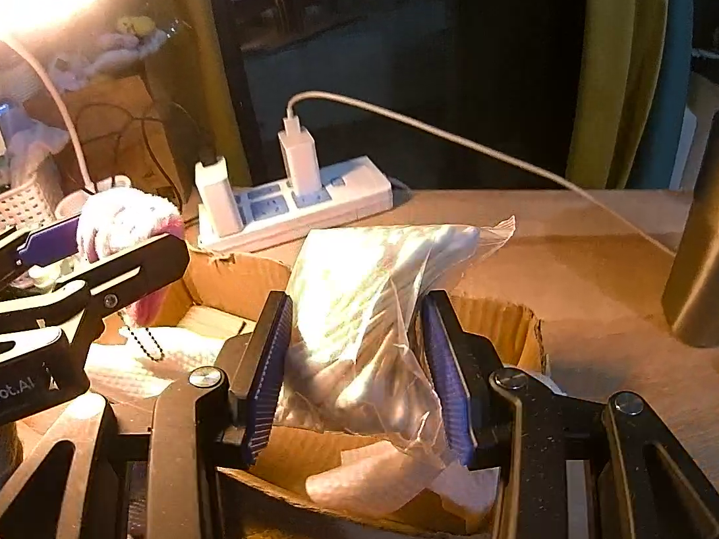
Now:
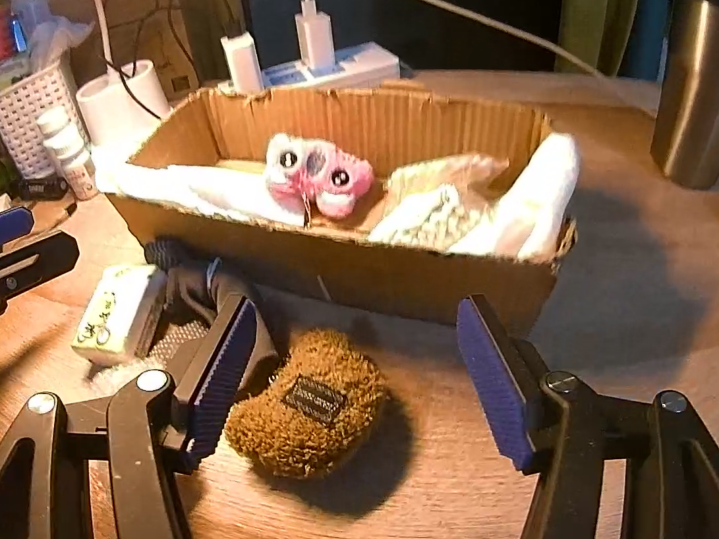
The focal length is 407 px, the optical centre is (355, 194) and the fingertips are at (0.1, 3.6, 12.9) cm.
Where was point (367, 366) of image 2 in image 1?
out of view
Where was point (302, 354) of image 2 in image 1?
out of view
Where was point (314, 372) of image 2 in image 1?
out of view
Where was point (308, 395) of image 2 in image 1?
out of view
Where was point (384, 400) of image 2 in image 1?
out of view
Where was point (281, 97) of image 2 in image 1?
[244, 263]
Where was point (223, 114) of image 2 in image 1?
[191, 266]
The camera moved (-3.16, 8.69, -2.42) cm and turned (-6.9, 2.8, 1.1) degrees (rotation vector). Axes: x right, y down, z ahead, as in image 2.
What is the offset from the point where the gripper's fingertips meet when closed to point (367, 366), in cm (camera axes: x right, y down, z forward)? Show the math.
Match in image 1: out of view, so can't triangulate
Depth by eye ≈ 17.0 cm
Right of the camera ≈ 0.5 cm
Down from the camera ≈ 7.7 cm
Offset = (right, down, depth) - fingertips = (0.5, 7.7, 17.0) - (0.1, 3.6, 12.9) = (0.4, 4.1, 4.1) cm
Would the fingertips close on that exact spot? no
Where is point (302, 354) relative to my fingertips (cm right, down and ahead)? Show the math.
Match in image 1: out of view, so can't triangulate
Depth by eye ≈ 17.6 cm
Right of the camera ≈ -2.4 cm
Down from the camera ≈ 7.3 cm
Offset = (right, down, depth) - fingertips = (-2.4, 7.3, 17.6) - (0.1, 3.6, 12.9) = (-2.5, 3.7, 4.7) cm
Would the fingertips close on that exact spot? no
